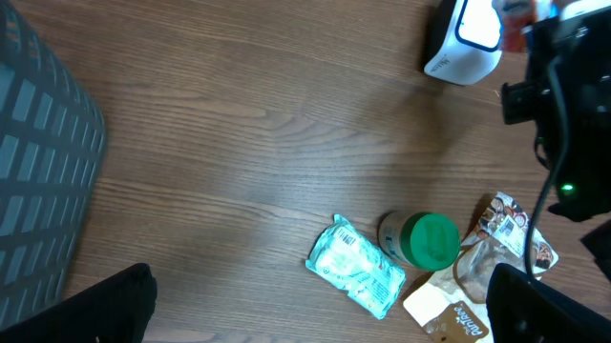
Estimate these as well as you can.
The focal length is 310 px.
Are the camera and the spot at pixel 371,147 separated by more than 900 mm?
No.

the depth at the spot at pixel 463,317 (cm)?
41.5 cm.

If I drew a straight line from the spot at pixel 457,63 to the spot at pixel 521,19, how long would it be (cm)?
14.3 cm.

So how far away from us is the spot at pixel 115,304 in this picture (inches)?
2.9 in.

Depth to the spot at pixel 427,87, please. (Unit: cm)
46.9 cm.

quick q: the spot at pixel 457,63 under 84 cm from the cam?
Yes.

